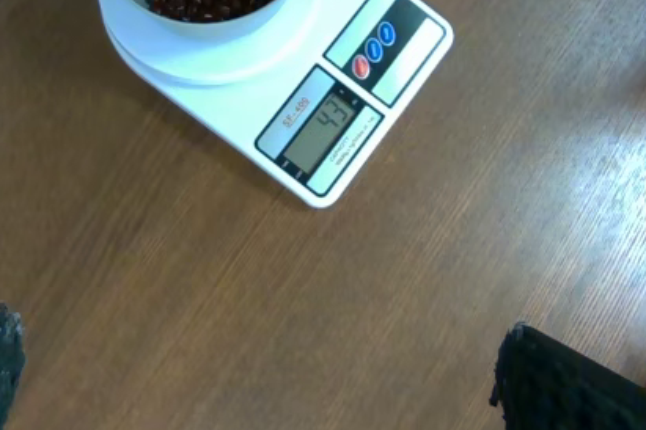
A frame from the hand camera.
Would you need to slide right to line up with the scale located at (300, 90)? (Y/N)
Y

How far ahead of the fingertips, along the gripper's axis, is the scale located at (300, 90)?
9.6 inches

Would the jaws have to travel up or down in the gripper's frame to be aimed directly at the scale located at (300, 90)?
down

